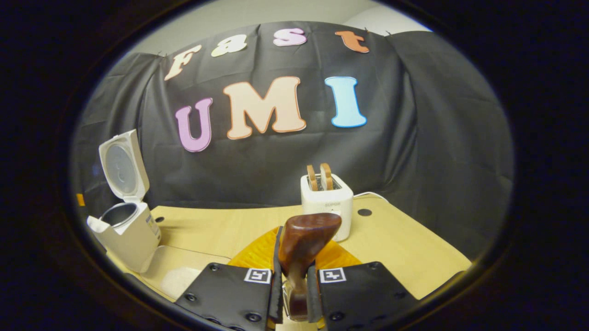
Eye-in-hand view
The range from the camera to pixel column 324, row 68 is 573 millimeters.
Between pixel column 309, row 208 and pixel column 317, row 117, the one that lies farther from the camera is pixel column 317, row 117.
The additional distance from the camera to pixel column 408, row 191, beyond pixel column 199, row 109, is 89 millimeters.
